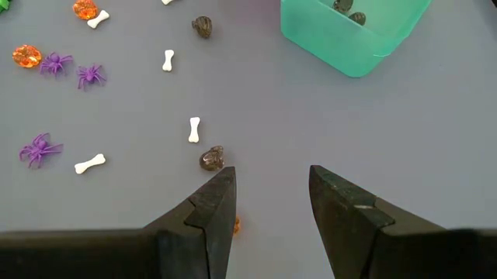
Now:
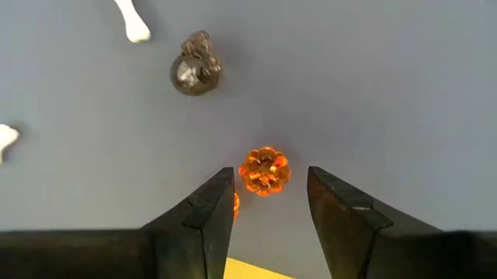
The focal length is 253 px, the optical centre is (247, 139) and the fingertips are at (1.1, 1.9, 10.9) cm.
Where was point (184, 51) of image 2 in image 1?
[211, 150]
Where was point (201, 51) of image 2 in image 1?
[218, 151]
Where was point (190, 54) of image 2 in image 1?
[213, 151]
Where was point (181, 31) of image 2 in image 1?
[211, 144]
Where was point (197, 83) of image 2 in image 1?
[212, 163]
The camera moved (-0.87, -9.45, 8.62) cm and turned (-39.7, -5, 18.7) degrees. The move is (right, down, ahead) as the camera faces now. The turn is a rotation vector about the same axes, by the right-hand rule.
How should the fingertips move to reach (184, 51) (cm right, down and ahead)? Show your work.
In image 1: (211, 150)
Lens distortion: small
Without the rotation = (211, 150) rotated by (39.7, 5, -18.7) degrees = (201, -37)
Shift in y = -37 - 51 = -88 px
Pixels from centre = -37 - 139 = -176 px
Depth = (focal length × move down - pixels from centre × move ahead) / shift = (253 × (-9.45) - (-176) × 8.62) / (-88) = (-2390.85 - (-1517.12)) / (-88) = -873.73 / (-88) = 9.9 cm
Right of the camera = (x - centre x) × depth / focal length = (184 - 247) × 9.9 / 253 = -2.5 cm
Down from the camera = (y - centre y) × depth / focal length = (51 - 139) × 9.9 / 253 = -3.4 cm
From the fingertips = (right, down, depth) - fingertips = (-2.5, -3.4, 9.9) - (1.1, 1.9, 10.9) = (-3.6, -5.3, -1.0) cm
Between the fingers? no
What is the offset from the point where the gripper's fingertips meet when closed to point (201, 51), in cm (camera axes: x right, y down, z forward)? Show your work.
In image 1: (218, 151)
Lens distortion: small
Without the rotation = (218, 151) rotated by (39.7, 5, -18.7) degrees = (209, -39)
Shift in y = -39 - 51 = -90 px
Pixels from centre = -39 - 139 = -178 px
Depth = (focal length × move down - pixels from centre × move ahead) / shift = (253 × (-9.45) - (-178) × 8.62) / (-90) = (-2390.85 - (-1534.36)) / (-90) = -856.49 / (-90) = 9.5 cm
Right of the camera = (x - centre x) × depth / focal length = (201 - 247) × 9.5 / 253 = -1.7 cm
Down from the camera = (y - centre y) × depth / focal length = (51 - 139) × 9.5 / 253 = -3.3 cm
From the fingertips = (right, down, depth) - fingertips = (-1.7, -3.3, 9.5) - (1.1, 1.9, 10.9) = (-2.8, -5.2, -1.4) cm
Between the fingers? no
